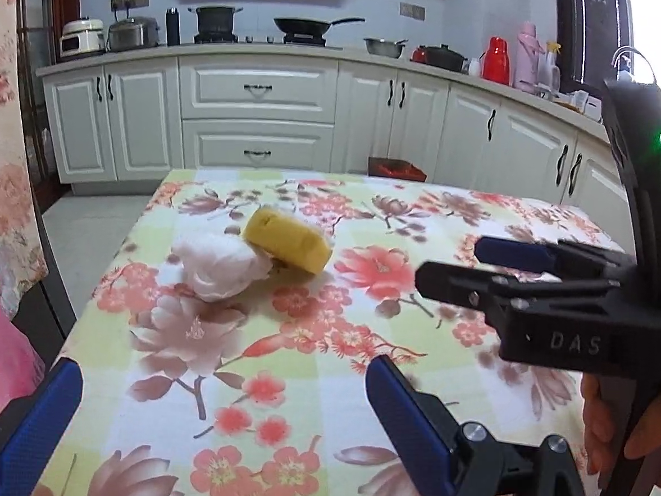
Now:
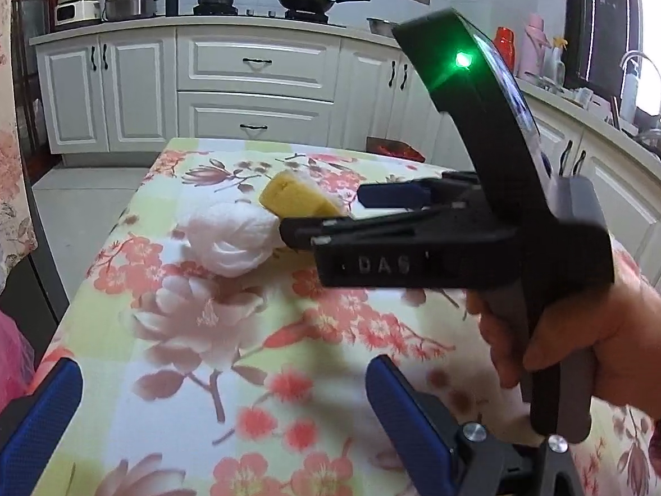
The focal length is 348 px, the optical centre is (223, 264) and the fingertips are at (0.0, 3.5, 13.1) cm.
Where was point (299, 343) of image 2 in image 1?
[275, 352]
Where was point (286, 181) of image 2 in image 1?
[269, 216]
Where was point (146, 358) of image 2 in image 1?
[140, 365]
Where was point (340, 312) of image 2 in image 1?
[315, 325]
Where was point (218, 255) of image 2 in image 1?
[198, 285]
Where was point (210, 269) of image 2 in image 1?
[197, 293]
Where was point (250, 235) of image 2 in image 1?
[228, 268]
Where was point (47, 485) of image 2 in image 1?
[51, 472]
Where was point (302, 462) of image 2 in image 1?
[272, 455]
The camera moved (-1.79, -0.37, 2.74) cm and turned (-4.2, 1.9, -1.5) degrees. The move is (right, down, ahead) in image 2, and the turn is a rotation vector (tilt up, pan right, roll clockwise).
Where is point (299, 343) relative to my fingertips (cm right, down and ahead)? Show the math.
Match in image 1: (275, 352)
Lens distortion: small
Corrected for the turn = (275, 352) rotated by (4.2, -1.9, 1.5) degrees = (261, 326)
Disparity in x = 261 - 299 = -38 px
Pixels from centre = 261 - 223 = 38 px
Depth = (focal length * move right - pixels from centre * move ahead) / disparity = (348 * (-1.79) - 38 * 2.74) / (-38) = (-622.92 - 104.12) / (-38) = -727.04 / (-38) = 19.1 cm
Right of the camera ≈ 4.3 cm
Down from the camera ≈ 4.5 cm
From the fingertips = (right, down, depth) - fingertips = (4.3, 4.5, 19.1) - (0.0, 3.5, 13.1) = (4.3, 1.0, 6.0) cm
Would closing now pinch that exact spot? no
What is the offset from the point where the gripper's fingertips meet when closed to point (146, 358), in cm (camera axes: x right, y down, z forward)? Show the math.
Match in image 1: (140, 365)
Lens distortion: too large to triangulate
Depth by eye ≈ 17.5 cm
Right of the camera ≈ -4.0 cm
Down from the camera ≈ 4.9 cm
From the fingertips = (right, down, depth) - fingertips = (-4.0, 4.9, 17.5) - (0.0, 3.5, 13.1) = (-4.0, 1.4, 4.4) cm
Would closing now pinch that exact spot? no
